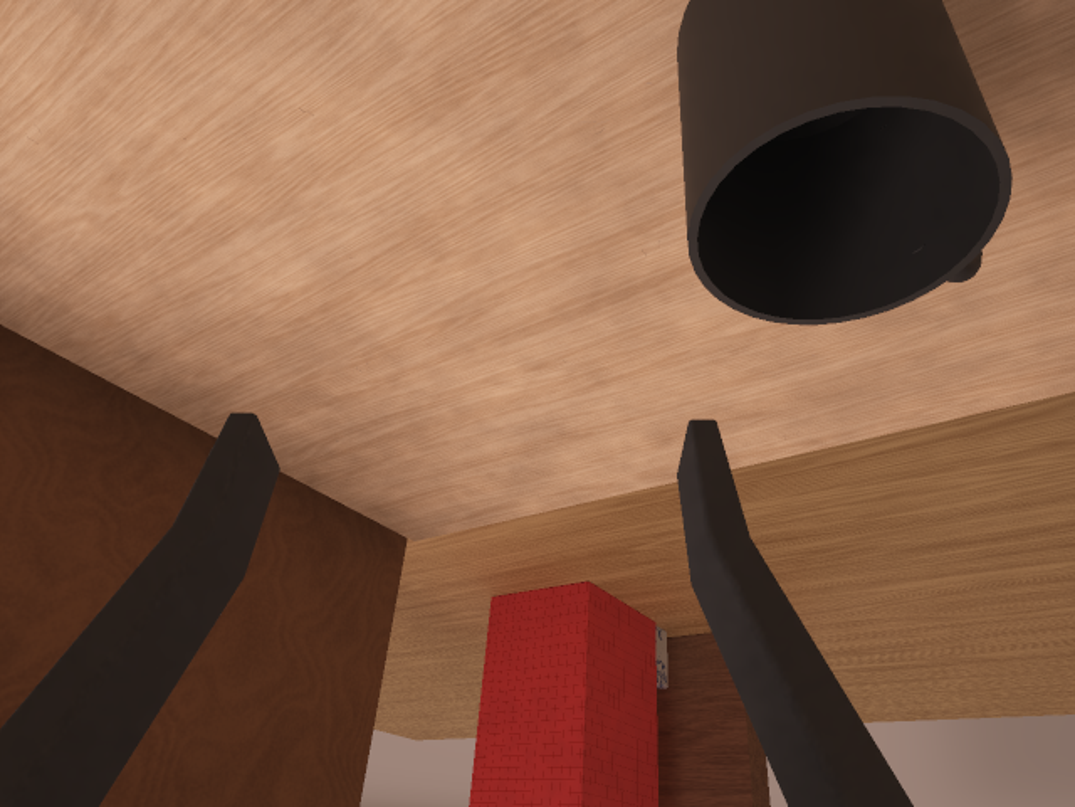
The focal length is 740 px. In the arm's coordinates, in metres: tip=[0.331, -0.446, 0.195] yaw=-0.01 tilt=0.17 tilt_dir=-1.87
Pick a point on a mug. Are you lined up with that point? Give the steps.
Mug: pixel (837, 177)
Going straight down, the gripper lands: above the image
Error right in the image ≈ 0.116 m
Error up in the image ≈ -0.077 m
Image right, in the arm's axes = (cos(yaw), sin(yaw)) = (cos(-0.01), sin(-0.01)) = (1.000, -0.010)
Image up, in the arm's axes = (-sin(yaw), cos(yaw)) = (0.010, 1.000)
Move = error right · image right + error up · image up = 0.116 · (1.000, -0.010) + (-0.077) · (0.010, 1.000) = (0.115, -0.078) m
New position = tip + move = (0.331, -0.446) + (0.115, -0.078) = (0.446, -0.524) m
Distance to move = √(0.115² + (-0.078)²) = 0.139 m
Lined up (within 0.02 m)? 0.139 ≥ 0.02, so no
